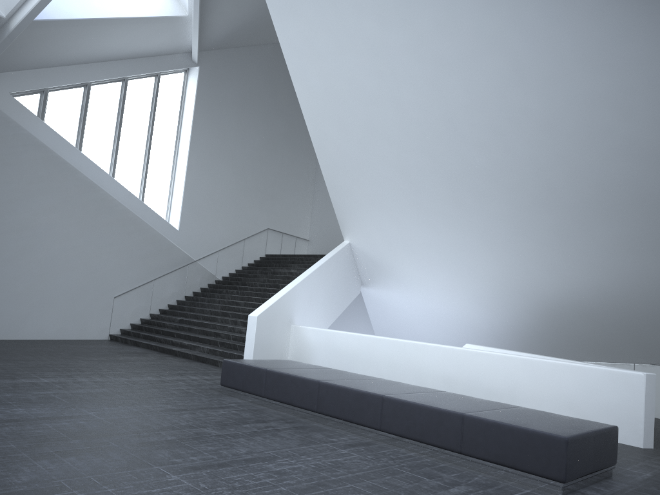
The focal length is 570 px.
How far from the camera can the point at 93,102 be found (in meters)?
17.1

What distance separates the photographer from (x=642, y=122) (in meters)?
8.46

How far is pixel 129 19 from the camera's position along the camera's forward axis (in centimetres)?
1523

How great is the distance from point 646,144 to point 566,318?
5.46m

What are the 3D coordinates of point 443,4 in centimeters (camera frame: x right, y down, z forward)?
(187, -400, 940)

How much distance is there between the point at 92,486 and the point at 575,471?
177 inches

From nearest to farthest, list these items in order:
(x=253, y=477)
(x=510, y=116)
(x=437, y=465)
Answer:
1. (x=253, y=477)
2. (x=437, y=465)
3. (x=510, y=116)

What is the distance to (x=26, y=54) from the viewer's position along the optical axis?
45.7 ft

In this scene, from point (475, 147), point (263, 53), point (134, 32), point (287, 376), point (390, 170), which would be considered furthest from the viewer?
point (263, 53)

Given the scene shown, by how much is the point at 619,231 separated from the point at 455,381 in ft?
13.1

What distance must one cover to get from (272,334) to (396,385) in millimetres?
5454

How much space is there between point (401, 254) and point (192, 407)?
30.4ft

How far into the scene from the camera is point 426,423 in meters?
6.66

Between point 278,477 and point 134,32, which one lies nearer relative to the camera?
point 278,477

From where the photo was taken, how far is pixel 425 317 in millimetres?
18026

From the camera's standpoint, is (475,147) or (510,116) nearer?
(510,116)

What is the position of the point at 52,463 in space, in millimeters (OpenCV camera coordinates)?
(-2431, 1894, 5007)

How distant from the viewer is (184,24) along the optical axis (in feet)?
57.2

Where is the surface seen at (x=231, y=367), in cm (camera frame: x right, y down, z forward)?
(-161, 196, 937)

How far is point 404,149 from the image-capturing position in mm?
12792

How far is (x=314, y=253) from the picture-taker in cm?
2666

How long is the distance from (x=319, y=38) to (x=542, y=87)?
504 cm
